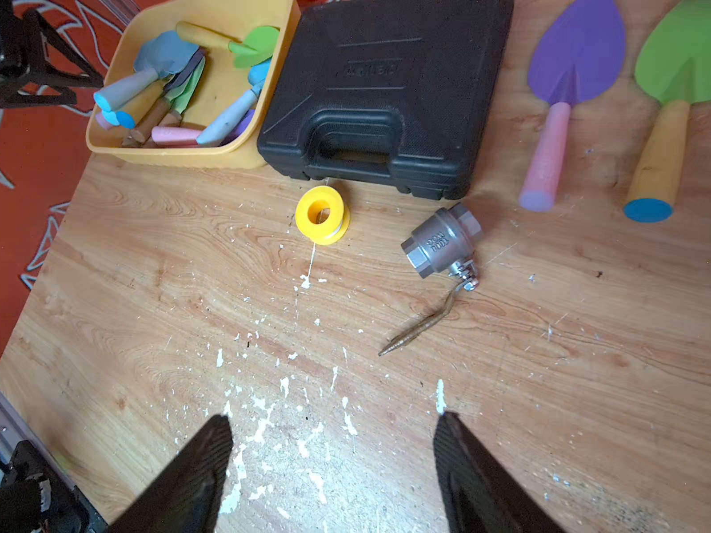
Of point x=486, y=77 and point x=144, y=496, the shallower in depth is point x=144, y=496.
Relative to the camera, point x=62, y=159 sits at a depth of 55.6 cm.
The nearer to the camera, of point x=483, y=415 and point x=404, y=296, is point x=483, y=415.
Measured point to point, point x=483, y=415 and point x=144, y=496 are 26.1 cm apart.
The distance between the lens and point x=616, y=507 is 22.7 cm.
